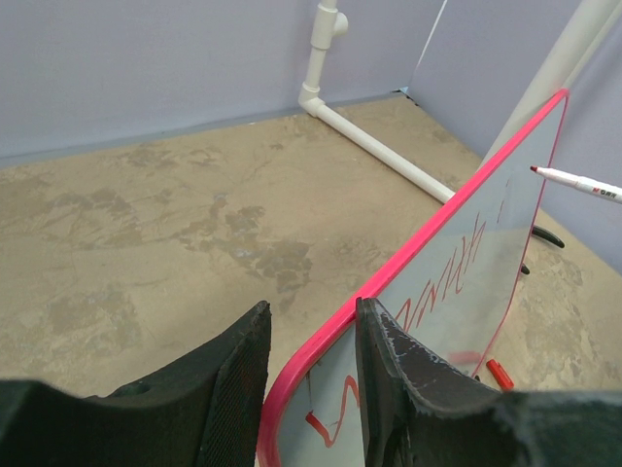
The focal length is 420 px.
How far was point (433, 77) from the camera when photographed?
942 mm

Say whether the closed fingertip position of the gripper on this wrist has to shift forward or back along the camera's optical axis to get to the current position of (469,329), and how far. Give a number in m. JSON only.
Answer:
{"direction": "forward", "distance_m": 0.201}

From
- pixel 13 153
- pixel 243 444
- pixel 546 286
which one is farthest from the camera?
pixel 546 286

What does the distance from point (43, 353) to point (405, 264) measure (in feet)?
1.22

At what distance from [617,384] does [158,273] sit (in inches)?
23.97

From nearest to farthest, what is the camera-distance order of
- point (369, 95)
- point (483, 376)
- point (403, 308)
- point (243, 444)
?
point (243, 444) → point (403, 308) → point (483, 376) → point (369, 95)

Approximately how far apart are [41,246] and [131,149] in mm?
195

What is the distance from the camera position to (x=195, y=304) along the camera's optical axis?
463 millimetres

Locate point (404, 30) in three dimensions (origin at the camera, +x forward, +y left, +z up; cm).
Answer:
(85.5, -19.6, 42.1)

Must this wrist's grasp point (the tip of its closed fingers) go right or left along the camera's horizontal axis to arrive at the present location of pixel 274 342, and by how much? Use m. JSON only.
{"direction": "left", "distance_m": 0.042}

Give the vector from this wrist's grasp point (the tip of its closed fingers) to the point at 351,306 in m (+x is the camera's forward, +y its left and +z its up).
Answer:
(0.003, -0.012, -0.001)

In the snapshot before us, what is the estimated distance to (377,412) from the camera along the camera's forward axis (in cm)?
9.5

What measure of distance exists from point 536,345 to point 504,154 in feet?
1.29

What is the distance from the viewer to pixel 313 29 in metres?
0.72

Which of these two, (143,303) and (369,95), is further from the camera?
(369,95)

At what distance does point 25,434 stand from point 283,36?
2.429ft

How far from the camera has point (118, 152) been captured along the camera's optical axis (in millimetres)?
595

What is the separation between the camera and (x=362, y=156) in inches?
29.01

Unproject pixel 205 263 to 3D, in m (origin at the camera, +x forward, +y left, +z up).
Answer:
(0.503, 0.123, -0.035)

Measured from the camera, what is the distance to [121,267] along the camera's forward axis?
474 mm

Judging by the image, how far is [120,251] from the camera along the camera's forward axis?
19.17 inches

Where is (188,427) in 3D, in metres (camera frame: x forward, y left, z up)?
(0.061, 0.018, -0.028)

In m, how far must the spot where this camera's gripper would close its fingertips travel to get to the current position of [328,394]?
0.04

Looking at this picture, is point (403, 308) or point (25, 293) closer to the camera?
point (403, 308)

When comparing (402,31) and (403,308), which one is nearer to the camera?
(403,308)

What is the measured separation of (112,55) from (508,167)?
1.696 ft

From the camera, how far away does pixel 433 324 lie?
0.812ft
